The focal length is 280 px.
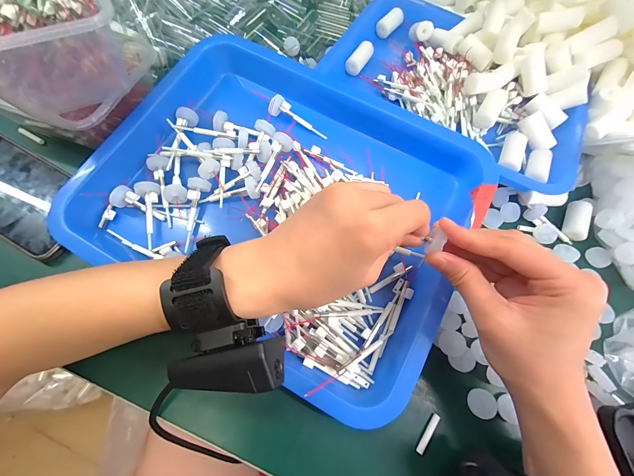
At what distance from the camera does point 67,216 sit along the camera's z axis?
240mm

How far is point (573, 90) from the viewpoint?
301 millimetres

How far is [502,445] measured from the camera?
0.696 feet

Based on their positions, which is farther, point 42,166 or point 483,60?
point 483,60

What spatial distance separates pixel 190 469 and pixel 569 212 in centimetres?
55.8

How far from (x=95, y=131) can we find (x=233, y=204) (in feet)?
0.546

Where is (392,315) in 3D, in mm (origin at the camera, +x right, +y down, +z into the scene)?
(65, 67, 239)

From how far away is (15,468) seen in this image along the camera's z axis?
0.709m

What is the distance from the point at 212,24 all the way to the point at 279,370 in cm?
43.6

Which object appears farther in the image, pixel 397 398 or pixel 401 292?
pixel 401 292

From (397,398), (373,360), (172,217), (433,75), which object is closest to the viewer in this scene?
(397,398)

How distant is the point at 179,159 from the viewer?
280 millimetres

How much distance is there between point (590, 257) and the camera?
28.4 cm

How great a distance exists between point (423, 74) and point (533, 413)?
0.326m

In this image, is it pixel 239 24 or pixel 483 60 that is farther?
pixel 239 24

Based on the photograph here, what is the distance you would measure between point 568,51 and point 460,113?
0.443 ft

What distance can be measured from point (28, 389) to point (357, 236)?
1.048 m

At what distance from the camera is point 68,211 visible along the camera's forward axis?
0.240 metres

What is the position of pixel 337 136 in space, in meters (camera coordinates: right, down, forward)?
(0.022, -0.111, 0.299)

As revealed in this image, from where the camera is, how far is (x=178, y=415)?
0.215 meters

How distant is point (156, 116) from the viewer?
27.2 centimetres

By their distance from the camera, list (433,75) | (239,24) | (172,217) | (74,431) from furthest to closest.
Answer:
(74,431) → (239,24) → (433,75) → (172,217)

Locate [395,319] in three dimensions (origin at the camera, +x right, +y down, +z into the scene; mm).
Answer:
(68, 70, 237)
